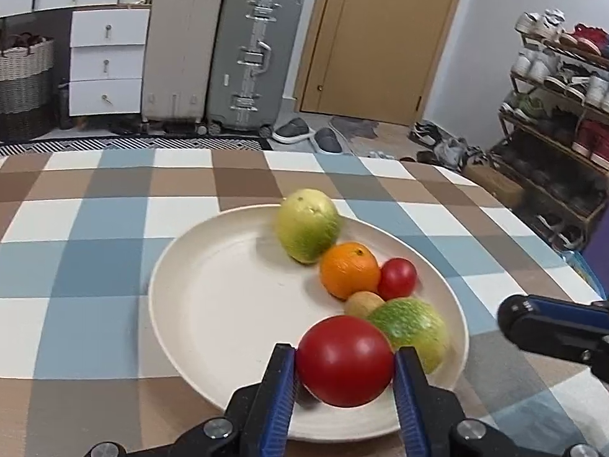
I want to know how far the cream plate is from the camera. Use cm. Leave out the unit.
24.1
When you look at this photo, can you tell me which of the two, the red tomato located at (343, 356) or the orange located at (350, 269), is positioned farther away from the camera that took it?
orange
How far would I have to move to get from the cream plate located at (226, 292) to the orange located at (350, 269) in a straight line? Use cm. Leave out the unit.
8.3
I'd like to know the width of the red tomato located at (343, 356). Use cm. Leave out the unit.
3.0
